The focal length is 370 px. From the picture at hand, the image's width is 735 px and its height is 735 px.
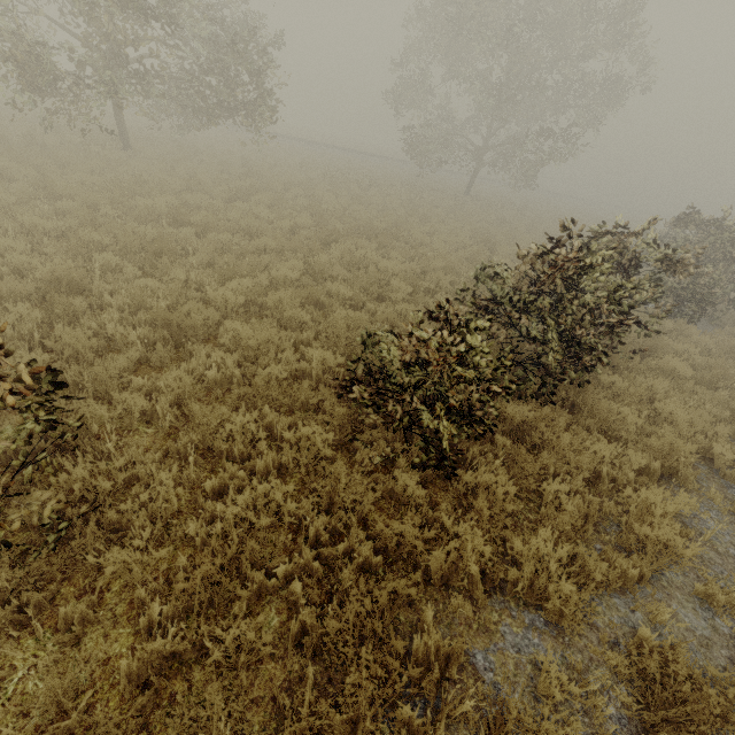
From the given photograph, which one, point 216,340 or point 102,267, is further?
point 102,267

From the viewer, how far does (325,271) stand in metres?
9.75

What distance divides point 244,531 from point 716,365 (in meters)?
11.4

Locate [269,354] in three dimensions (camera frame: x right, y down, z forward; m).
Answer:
(-1.56, -0.21, 5.82)

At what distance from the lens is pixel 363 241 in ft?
40.4

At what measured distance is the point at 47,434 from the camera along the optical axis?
403 centimetres

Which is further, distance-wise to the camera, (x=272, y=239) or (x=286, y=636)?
(x=272, y=239)

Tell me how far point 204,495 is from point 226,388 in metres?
1.89

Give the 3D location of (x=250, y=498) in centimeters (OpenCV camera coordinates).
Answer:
(-117, 132, 369)

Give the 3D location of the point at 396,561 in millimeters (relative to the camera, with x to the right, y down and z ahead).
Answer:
(314, 2074, 3939)

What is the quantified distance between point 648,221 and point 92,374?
10.1m

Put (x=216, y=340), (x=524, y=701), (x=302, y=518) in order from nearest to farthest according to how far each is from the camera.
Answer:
1. (x=524, y=701)
2. (x=302, y=518)
3. (x=216, y=340)

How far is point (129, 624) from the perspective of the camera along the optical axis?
3.02 m

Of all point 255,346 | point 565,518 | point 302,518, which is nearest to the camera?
point 302,518

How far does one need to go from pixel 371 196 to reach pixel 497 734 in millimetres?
20490

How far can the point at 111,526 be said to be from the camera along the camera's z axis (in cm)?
338

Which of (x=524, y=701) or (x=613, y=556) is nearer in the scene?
(x=524, y=701)

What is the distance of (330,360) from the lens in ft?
19.3

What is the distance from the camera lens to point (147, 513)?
11.5 ft

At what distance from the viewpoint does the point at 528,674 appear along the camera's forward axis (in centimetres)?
317

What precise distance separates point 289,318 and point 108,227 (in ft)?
17.2

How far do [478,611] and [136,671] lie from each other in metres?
2.91

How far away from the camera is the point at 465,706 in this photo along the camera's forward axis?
2.66 m
